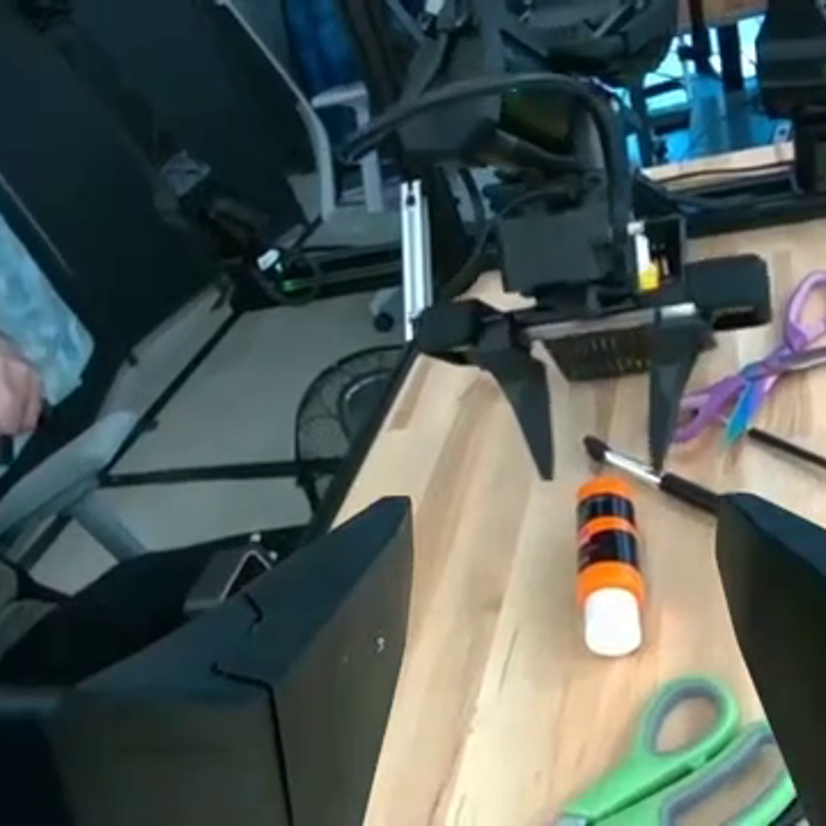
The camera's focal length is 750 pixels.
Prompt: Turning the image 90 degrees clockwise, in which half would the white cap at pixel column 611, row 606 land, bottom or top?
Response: Bottom.

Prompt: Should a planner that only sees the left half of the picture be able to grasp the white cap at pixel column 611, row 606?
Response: No.

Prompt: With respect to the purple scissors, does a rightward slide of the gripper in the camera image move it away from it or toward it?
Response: Toward it.

